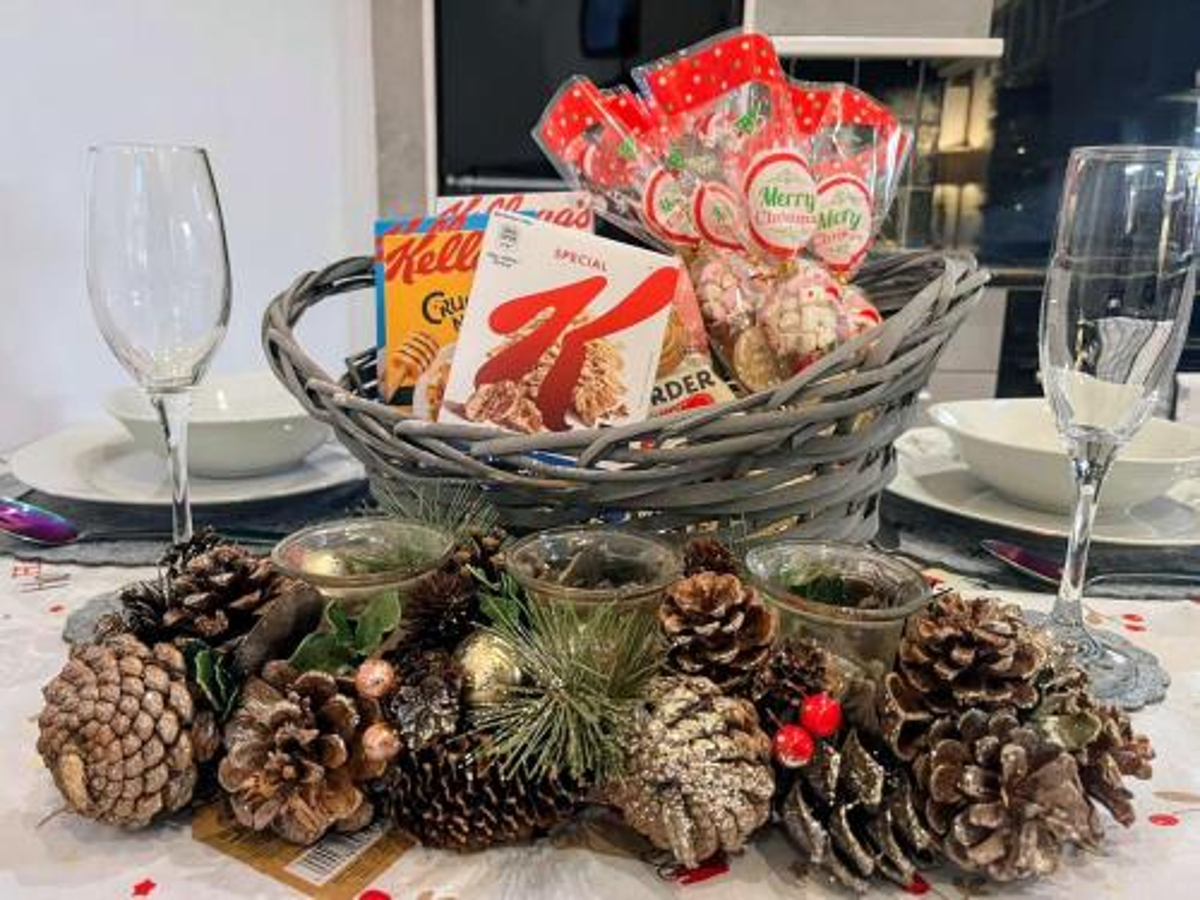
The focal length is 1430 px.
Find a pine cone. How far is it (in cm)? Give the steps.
Pixel: (469, 798)
Edges: (375, 786), (572, 810)
Span in the image = √((572 − 375)² + (810 − 786)²) = 198 px
True span ≈ 8.4 cm
Depth = focal length × true span / span in the image = 1430 × 8.4 / 198 = 60.7 cm
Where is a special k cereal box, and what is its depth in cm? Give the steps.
Pixel: (560, 330)
Edges: (440, 418), (661, 255)
Span in the image = √((661 − 440)² + (418 − 255)²) = 275 px
True span ≈ 15.1 cm
Depth = focal length × true span / span in the image = 1430 × 15.1 / 275 = 78.5 cm
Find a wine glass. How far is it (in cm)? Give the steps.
Pixel: (159, 279)
Edges: (145, 145), (188, 538)
Span in the image = √((188 − 145)² + (538 − 145)²) = 395 px
True span ≈ 22.2 cm
Depth = focal length × true span / span in the image = 1430 × 22.2 / 395 = 80.4 cm
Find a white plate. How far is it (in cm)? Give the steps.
Pixel: (147, 474)
Edges: (13, 464), (361, 476)
Span in the image = √((361 − 13)² + (476 − 464)²) = 348 px
True span ≈ 24.3 cm
Depth = focal length × true span / span in the image = 1430 × 24.3 / 348 = 99.9 cm
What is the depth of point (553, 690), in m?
0.615
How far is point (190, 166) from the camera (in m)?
0.803
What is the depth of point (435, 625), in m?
0.660
